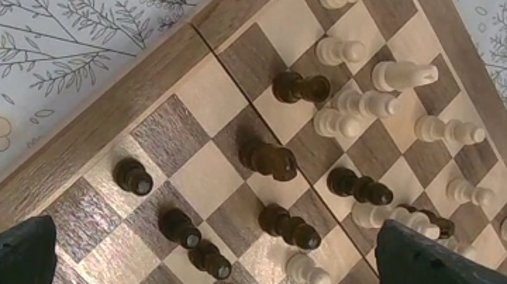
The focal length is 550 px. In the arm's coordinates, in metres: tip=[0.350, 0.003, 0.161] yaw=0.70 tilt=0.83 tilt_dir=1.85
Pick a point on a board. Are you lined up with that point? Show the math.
Board: pixel (196, 97)
Where the gripper would land if it went straight down: (108, 168)
Error right in the image ≈ 0.044 m
Error up in the image ≈ 0.034 m
Image right, in the arm's axes = (cos(yaw), sin(yaw)) = (cos(0.70), sin(0.70)) = (0.765, 0.644)
Image up, in the arm's axes = (-sin(yaw), cos(yaw)) = (-0.644, 0.765)
Move = error right * image right + error up * image up = 0.044 * (0.765, 0.644) + 0.034 * (-0.644, 0.765) = (0.012, 0.054) m
Target = tip + move = (0.350, 0.003) + (0.012, 0.054) = (0.362, 0.057) m
Distance to move = sqrt(0.012^2 + 0.054^2) = 0.055 m
Lined up (within 0.02 m)? 0.055 >= 0.02, so no
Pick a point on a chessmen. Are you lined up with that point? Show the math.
Chessmen: pixel (288, 227)
Where the gripper would land if it went straight down: (108, 168)
Error right in the image ≈ 0.086 m
Error up in the image ≈ -0.031 m
Image right, in the arm's axes = (cos(yaw), sin(yaw)) = (cos(0.70), sin(0.70)) = (0.765, 0.644)
Image up, in the arm's axes = (-sin(yaw), cos(yaw)) = (-0.644, 0.765)
Move = error right * image right + error up * image up = 0.086 * (0.765, 0.644) + (-0.031) * (-0.644, 0.765) = (0.086, 0.032) m
Target = tip + move = (0.350, 0.003) + (0.086, 0.032) = (0.436, 0.035) m
Distance to move = sqrt(0.086^2 + 0.032^2) = 0.092 m
Lined up (within 0.02 m)? 0.092 >= 0.02, so no
